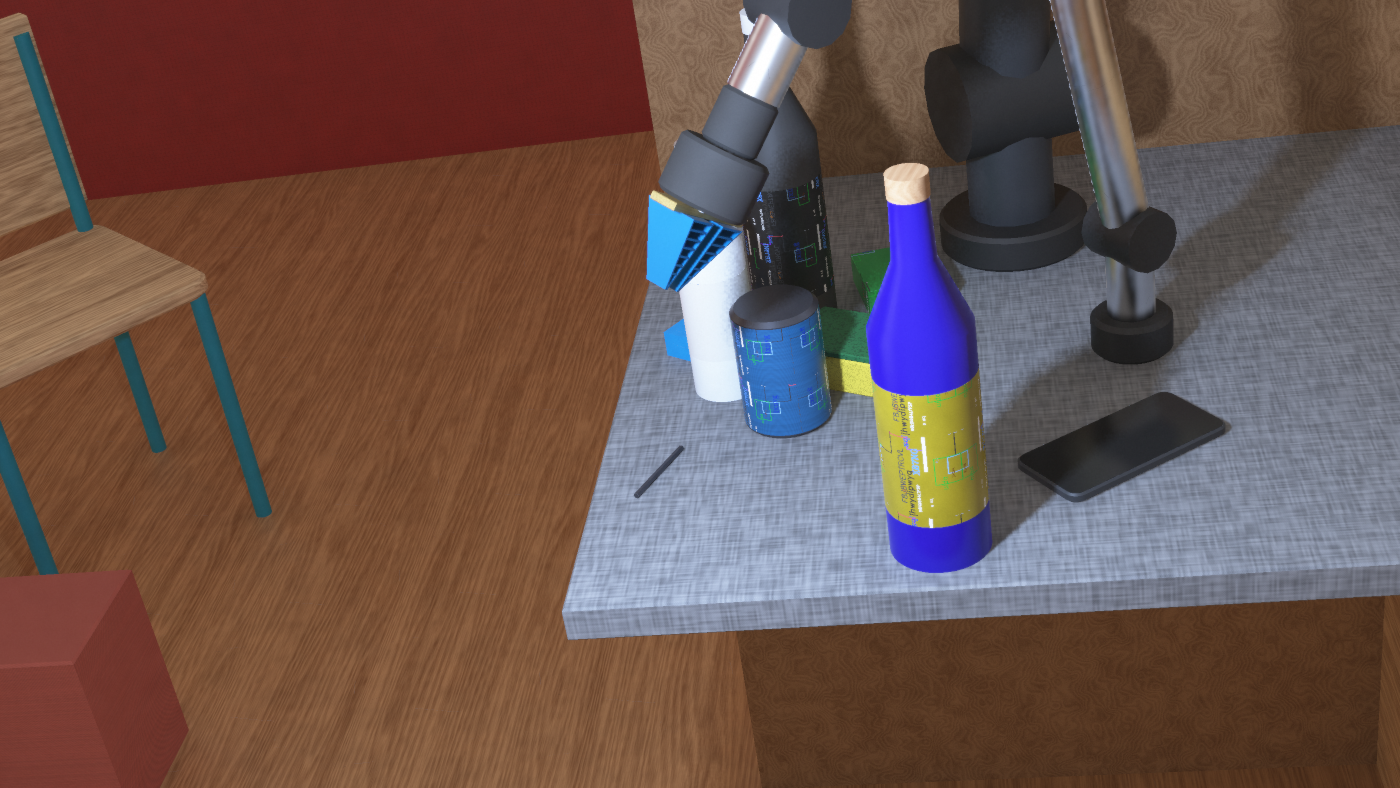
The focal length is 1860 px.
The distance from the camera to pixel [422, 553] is 10.0 feet.
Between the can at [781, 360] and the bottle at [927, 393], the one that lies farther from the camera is the can.
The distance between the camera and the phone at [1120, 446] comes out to 4.7 feet.
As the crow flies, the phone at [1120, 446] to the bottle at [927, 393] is 0.8 feet.
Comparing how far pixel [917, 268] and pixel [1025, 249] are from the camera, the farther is pixel [1025, 249].
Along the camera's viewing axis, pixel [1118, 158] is 4.8 feet out.
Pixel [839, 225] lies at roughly 6.2 feet from the camera.
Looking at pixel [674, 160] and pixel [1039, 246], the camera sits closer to pixel [674, 160].
